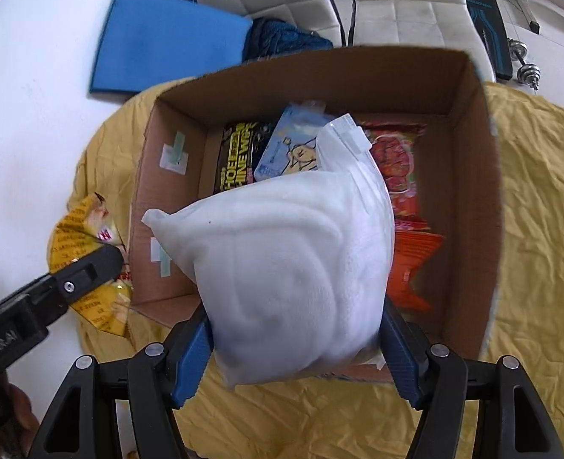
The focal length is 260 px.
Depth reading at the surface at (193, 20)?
Close to 47.8 cm.
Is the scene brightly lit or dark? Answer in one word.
Bright
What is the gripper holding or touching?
The gripper is holding a puffy white crumpled bundle between its fingers.
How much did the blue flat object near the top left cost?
The photo can't show what the blue object cost.
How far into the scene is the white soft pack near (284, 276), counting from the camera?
8.2 cm or so.
